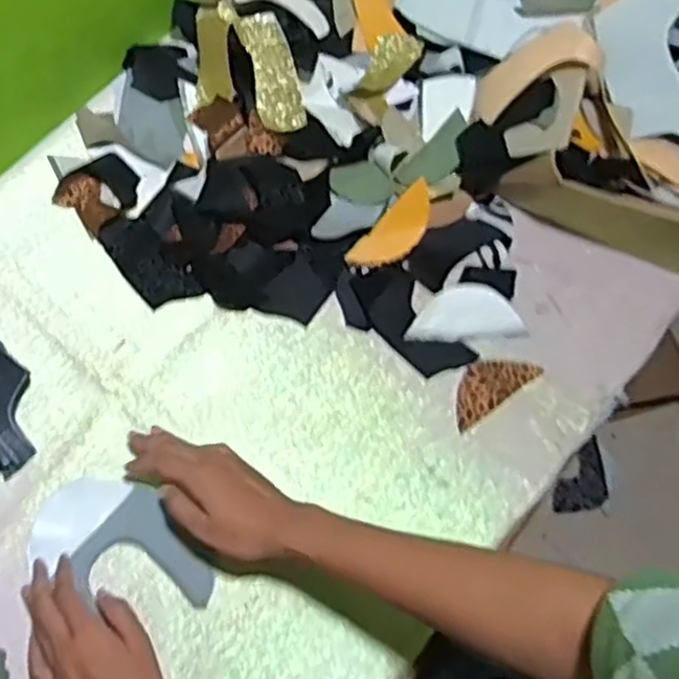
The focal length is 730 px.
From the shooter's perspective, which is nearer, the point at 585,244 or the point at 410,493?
the point at 410,493

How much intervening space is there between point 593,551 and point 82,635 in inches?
43.72

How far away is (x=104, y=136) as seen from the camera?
2.445ft

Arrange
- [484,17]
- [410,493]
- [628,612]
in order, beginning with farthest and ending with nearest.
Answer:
[484,17] → [410,493] → [628,612]

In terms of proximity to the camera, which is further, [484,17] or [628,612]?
[484,17]

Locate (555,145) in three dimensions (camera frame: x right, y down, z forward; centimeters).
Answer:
(19.2, -18.4, 71.0)

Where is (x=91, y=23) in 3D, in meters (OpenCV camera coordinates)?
(-0.259, -0.334, 0.697)

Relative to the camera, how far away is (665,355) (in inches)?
62.32

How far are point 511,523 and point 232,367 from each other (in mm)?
275

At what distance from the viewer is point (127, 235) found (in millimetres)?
722

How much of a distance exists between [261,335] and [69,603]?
0.29 m

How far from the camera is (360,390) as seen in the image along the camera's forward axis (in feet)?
2.40

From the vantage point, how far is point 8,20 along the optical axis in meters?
0.61

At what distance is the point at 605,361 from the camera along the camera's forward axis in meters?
0.77

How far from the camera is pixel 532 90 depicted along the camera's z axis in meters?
0.75

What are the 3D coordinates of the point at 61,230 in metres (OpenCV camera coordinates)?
(-0.294, -0.114, 0.725)

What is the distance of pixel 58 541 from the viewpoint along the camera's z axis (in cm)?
63.5

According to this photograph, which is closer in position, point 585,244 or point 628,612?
point 628,612

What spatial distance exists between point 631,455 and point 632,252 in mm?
824

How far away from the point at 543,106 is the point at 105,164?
44.9 centimetres

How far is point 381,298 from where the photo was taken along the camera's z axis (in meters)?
0.75

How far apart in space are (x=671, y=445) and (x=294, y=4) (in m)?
1.16

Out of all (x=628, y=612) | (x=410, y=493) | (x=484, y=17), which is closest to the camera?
(x=628, y=612)
